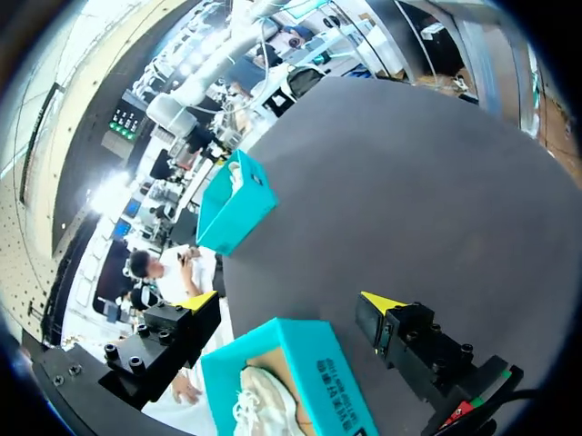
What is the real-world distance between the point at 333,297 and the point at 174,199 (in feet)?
21.239

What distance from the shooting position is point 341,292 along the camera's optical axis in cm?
35.2

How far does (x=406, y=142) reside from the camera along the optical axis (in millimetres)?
378

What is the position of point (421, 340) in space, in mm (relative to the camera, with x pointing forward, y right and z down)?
(51, 51, 45)

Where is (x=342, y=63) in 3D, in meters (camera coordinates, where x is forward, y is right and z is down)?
(2.717, 1.054, -3.157)

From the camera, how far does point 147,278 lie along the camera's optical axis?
43.29 inches

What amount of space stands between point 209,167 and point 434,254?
96.44 inches

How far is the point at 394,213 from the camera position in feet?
1.121

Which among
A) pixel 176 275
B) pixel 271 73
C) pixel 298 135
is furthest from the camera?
pixel 271 73

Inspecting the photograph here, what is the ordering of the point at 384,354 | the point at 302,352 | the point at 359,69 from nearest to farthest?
the point at 384,354 < the point at 302,352 < the point at 359,69

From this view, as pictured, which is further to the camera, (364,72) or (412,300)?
(364,72)

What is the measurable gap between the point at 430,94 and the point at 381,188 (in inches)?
14.96

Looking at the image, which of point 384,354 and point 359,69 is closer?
point 384,354

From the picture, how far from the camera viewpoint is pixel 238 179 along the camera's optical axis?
2.306 ft

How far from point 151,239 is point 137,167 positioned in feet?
8.248

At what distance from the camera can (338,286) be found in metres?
0.362

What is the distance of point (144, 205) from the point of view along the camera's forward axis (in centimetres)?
501.1

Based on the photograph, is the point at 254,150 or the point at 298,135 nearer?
the point at 298,135

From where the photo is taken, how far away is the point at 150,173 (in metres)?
5.119

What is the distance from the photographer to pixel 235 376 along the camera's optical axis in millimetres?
365

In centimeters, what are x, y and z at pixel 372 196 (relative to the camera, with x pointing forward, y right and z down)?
(39.4, 18.4, -5.7)

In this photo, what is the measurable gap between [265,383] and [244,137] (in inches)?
108.70

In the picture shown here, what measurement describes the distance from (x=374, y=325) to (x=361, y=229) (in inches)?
12.67
